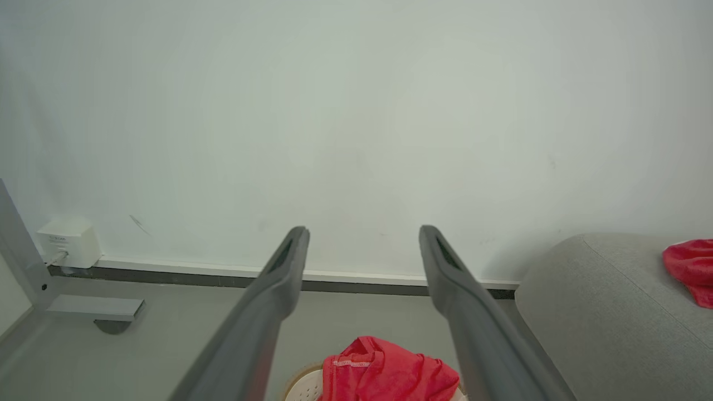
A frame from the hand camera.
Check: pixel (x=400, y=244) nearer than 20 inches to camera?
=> no
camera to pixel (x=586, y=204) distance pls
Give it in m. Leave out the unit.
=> 0.677
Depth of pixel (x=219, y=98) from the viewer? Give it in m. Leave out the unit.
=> 0.475
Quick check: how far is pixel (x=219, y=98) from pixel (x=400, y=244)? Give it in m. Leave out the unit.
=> 0.499
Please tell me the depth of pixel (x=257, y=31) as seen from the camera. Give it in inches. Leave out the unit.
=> 16.9
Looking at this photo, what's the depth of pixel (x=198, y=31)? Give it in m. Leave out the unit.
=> 0.420
